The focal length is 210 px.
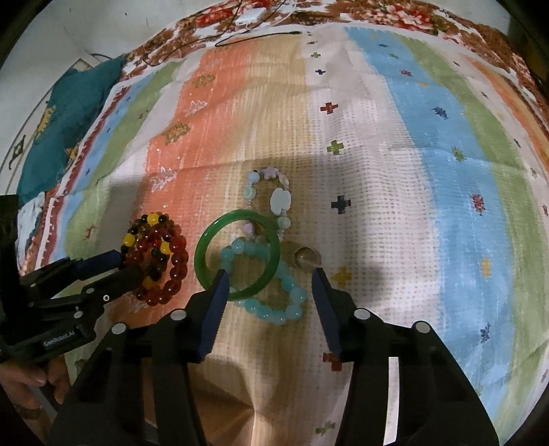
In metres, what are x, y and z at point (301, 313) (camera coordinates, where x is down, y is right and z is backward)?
(0.063, 0.019, -0.139)

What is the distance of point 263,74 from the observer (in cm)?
26.4

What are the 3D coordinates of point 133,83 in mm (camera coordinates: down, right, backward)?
(-434, -429, -429)

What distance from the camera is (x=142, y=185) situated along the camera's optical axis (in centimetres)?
22.5

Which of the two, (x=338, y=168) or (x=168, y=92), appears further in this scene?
(x=168, y=92)

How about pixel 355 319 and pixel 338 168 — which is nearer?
pixel 355 319

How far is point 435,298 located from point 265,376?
5.48 inches

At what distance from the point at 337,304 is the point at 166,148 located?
0.259 m

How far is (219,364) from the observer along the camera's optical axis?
0.135 metres

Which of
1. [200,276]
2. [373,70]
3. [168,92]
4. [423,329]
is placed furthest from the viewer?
[168,92]

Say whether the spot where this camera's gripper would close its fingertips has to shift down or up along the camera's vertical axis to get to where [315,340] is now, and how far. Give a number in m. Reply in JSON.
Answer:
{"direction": "down", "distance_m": 0.043}

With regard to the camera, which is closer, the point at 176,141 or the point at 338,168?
the point at 338,168

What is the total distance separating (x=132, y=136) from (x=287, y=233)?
0.323 m

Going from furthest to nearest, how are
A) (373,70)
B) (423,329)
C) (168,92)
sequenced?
(168,92), (373,70), (423,329)

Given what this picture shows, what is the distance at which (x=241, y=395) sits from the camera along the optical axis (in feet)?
0.402

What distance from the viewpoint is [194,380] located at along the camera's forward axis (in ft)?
0.433

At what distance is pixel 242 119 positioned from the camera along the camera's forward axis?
223 mm

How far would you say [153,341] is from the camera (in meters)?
0.060

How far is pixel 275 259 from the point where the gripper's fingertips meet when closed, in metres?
0.022

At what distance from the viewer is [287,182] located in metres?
0.180

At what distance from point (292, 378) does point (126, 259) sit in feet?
0.639

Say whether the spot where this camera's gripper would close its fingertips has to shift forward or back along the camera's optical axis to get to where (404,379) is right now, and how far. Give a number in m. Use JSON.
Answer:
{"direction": "back", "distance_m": 0.082}

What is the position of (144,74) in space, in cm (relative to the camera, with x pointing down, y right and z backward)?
(-45.6, -39.2, -42.8)

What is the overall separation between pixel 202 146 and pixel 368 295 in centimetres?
22.3

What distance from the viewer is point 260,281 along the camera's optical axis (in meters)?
0.145

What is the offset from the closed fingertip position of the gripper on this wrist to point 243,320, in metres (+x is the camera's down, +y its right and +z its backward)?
(0.036, -0.024, -0.017)

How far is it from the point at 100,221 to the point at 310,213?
0.282m
